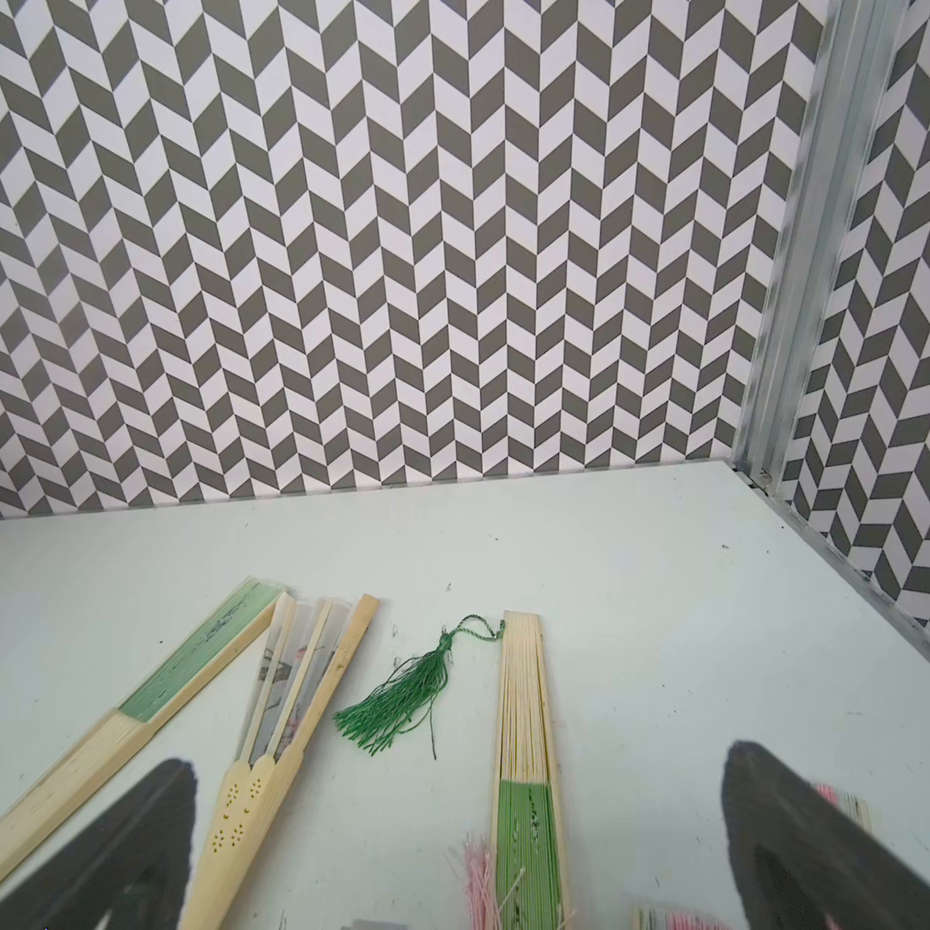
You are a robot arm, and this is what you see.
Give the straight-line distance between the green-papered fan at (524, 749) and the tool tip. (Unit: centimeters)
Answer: It measures 19.1 centimeters.
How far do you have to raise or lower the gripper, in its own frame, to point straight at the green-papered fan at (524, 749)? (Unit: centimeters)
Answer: It's 14.2 centimeters down.
